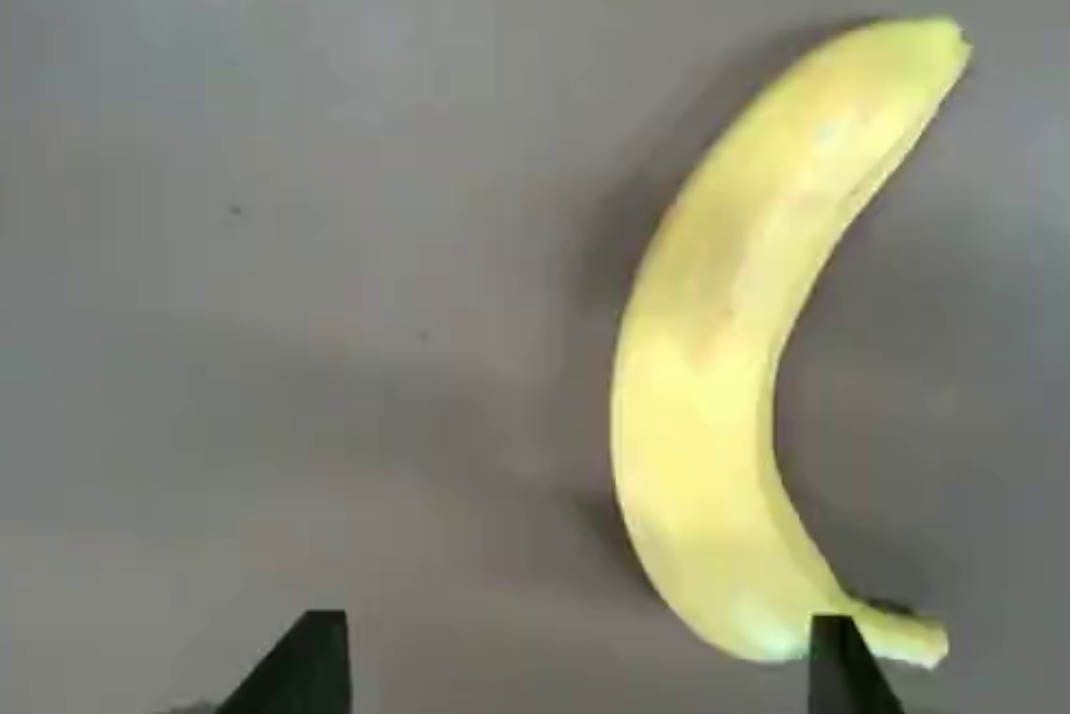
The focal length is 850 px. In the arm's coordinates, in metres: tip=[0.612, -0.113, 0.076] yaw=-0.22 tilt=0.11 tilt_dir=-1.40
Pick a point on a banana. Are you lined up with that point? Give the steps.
Banana: pixel (758, 219)
Where the gripper would land: (591, 478)
Offset right in the picture ≈ 0.039 m
Offset up in the picture ≈ 0.071 m
Picture right, in the arm's axes = (cos(yaw), sin(yaw)) = (cos(-0.22), sin(-0.22)) = (0.976, -0.218)
Picture up, in the arm's axes = (-sin(yaw), cos(yaw)) = (0.218, 0.976)
Move = offset right · picture right + offset up · picture up = 0.039 · (0.976, -0.218) + 0.071 · (0.218, 0.976) = (0.054, 0.061) m
Target = tip + move = (0.612, -0.113) + (0.054, 0.061) = (0.666, -0.052) m
Length of the move = √(0.054² + 0.061²) = 0.081 m
Lined up (within 0.02 m)? 0.081 ≥ 0.02, so no
